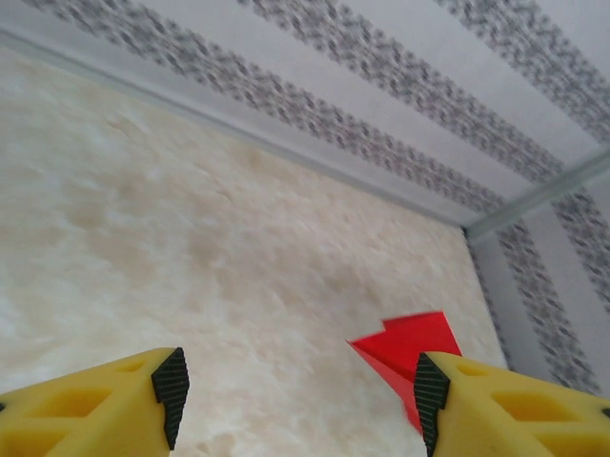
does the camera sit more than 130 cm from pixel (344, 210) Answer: no
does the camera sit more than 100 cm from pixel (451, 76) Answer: no
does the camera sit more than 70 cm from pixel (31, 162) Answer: no
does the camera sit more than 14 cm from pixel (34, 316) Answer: yes
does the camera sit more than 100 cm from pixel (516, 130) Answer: no
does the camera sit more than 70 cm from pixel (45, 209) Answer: no
